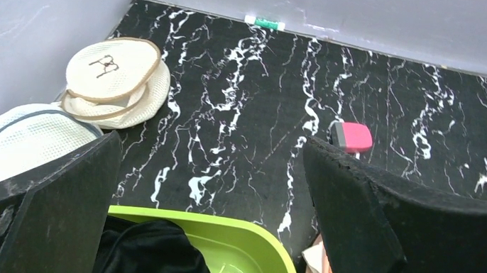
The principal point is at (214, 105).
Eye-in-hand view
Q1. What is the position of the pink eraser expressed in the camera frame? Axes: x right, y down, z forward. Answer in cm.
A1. (19.9, 4.2, 44.7)

